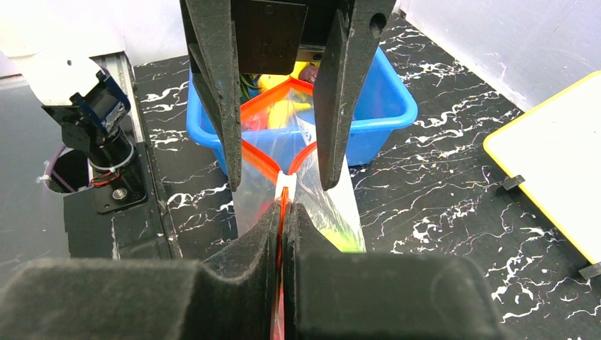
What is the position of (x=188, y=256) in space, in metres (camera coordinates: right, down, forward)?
(-0.150, 0.111, 0.409)

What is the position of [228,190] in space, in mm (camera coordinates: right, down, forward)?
(-112, 26, 475)

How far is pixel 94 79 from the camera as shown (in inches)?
14.87

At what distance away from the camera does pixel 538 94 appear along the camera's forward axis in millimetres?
616

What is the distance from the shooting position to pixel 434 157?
53.7cm

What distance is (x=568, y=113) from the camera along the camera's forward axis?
47.6 centimetres

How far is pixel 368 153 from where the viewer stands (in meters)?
0.480

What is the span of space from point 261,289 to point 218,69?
92 mm

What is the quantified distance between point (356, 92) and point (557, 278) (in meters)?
0.461

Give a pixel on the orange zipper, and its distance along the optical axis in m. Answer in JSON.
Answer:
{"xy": [259, 159], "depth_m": 0.183}

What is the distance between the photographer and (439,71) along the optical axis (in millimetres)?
697

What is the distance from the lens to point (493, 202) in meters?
0.485

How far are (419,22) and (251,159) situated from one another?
828 mm

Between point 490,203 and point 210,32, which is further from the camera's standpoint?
point 490,203

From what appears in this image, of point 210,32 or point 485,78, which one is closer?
point 210,32

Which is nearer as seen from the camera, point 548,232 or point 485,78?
point 548,232

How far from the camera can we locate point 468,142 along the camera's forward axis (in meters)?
0.564

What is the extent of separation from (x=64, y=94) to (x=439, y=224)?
51.9cm
